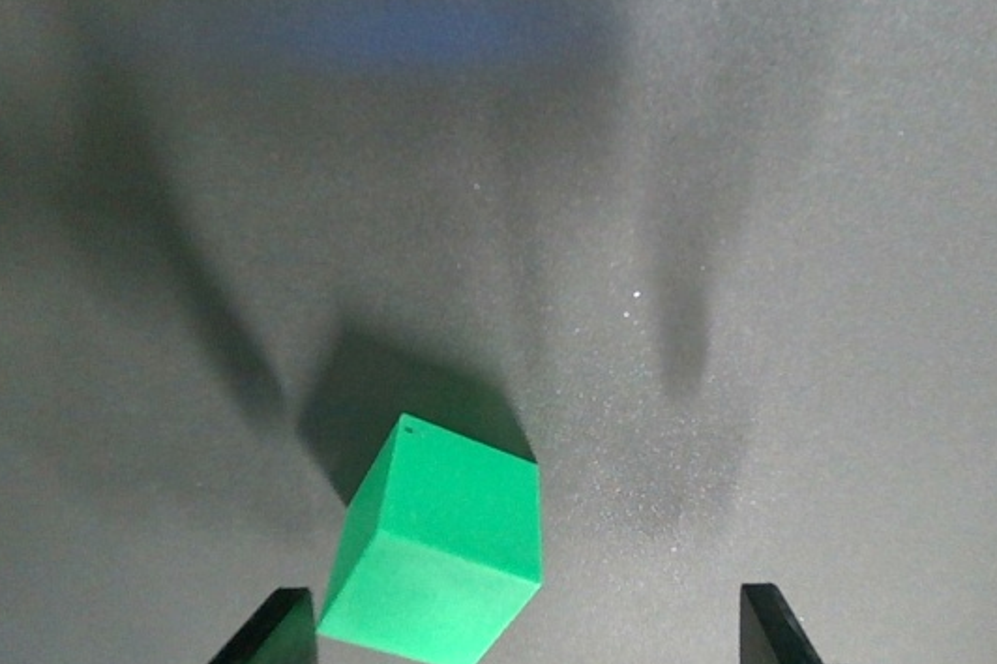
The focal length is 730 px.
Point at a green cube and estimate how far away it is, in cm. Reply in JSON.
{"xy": [439, 558], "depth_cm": 13.2}
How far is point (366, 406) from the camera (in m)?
0.154
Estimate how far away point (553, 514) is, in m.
0.176
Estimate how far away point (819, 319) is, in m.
0.148
